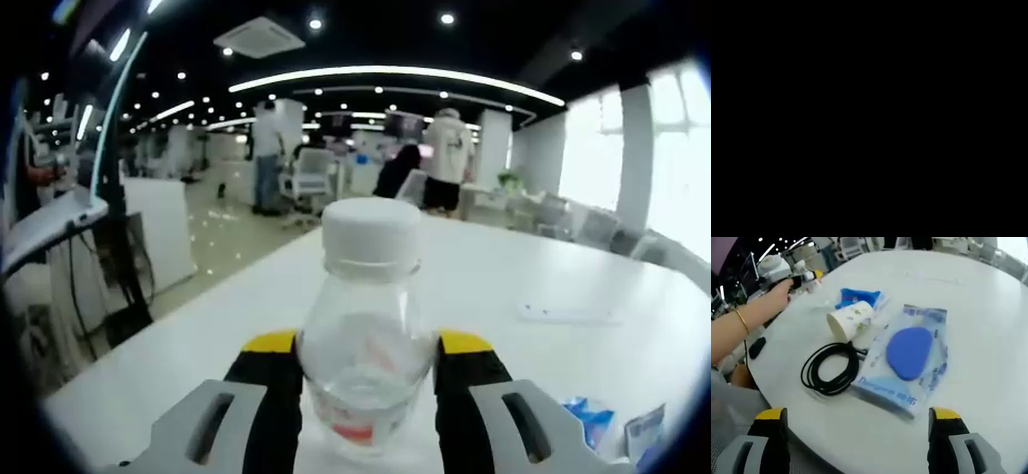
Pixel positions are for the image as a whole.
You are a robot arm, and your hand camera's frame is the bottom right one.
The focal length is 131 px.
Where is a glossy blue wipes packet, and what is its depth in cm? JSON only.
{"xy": [906, 359], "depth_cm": 19.5}
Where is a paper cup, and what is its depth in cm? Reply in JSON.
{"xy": [849, 320], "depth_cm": 23.1}
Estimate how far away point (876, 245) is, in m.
3.183
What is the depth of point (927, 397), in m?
0.153
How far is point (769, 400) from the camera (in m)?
0.238
